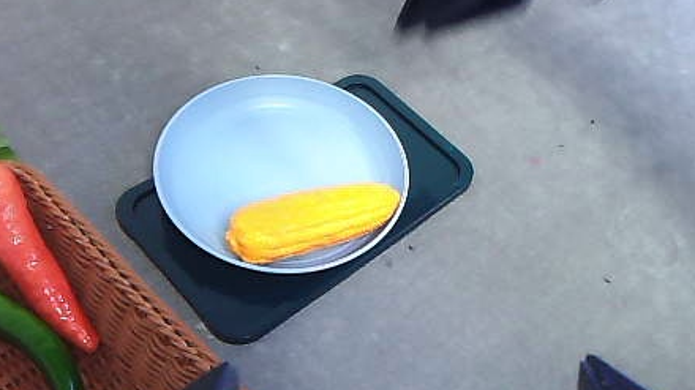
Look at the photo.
Would a 30 millimeters slot accommodate the corn at (x=313, y=221) widthwise? Answer yes or no.
Answer: no
Can you see whether the corn at (x=313, y=221) or the carrot at (x=22, y=245) is farther from the camera?
Answer: It's the corn.
Compare the depth of the green pepper at (x=5, y=326) and the plate at (x=259, y=144); which is closer to the camera?
Answer: Closer: the green pepper
How long is the corn at (x=313, y=221) in reality?
Answer: That's around 144 millimeters.
